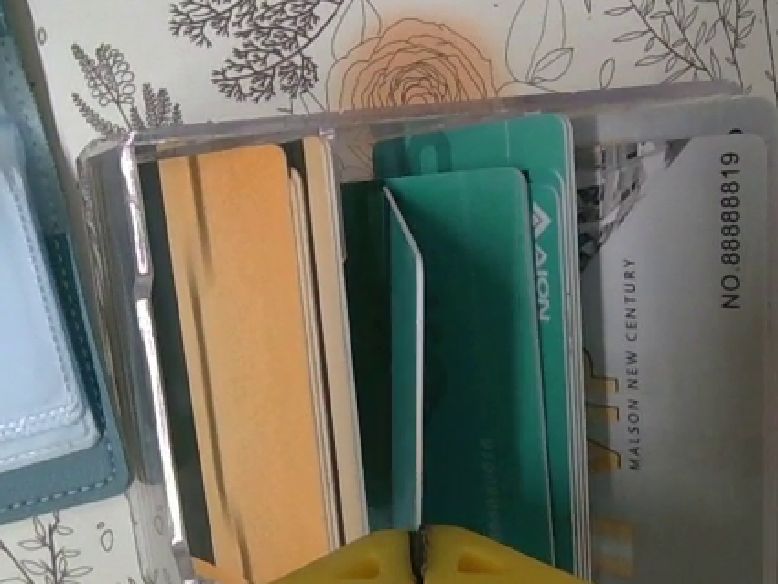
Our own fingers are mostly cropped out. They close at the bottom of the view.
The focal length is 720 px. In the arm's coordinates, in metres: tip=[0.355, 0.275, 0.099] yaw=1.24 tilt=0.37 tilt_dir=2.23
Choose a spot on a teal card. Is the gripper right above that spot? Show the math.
Teal card: at (467, 220)
Spot straight below the gripper: (376, 479)
Offset right in the image ≈ 0.015 m
Offset up in the image ≈ 0.044 m
Image right, in the arm's axes = (cos(yaw), sin(yaw)) = (cos(1.24), sin(1.24)) = (0.325, 0.946)
Image up, in the arm's axes = (-sin(yaw), cos(yaw)) = (-0.946, 0.325)
Move = offset right × image right + offset up × image up = 0.015 × (0.325, 0.946) + 0.044 × (-0.946, 0.325) = (-0.037, 0.028) m
New position = tip + move = (0.355, 0.275) + (-0.037, 0.028) = (0.318, 0.303) m
Length of the move = √((-0.037)² + 0.028²) = 0.046 m
Lined up (within 0.02 m)? 0.046 ≥ 0.02, so no
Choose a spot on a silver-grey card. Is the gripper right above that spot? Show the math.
Silver-grey card: at (680, 277)
Spot straight below the gripper: (376, 479)
Offset right in the image ≈ 0.050 m
Offset up in the image ≈ 0.034 m
Image right, in the arm's axes = (cos(yaw), sin(yaw)) = (cos(1.24), sin(1.24)) = (0.325, 0.946)
Image up, in the arm's axes = (-sin(yaw), cos(yaw)) = (-0.946, 0.325)
Move = offset right × image right + offset up × image up = 0.050 × (0.325, 0.946) + 0.034 × (-0.946, 0.325) = (-0.016, 0.058) m
New position = tip + move = (0.355, 0.275) + (-0.016, 0.058) = (0.339, 0.333) m
Length of the move = √((-0.016)² + 0.058²) = 0.060 m
Lined up (within 0.02 m)? 0.060 ≥ 0.02, so no
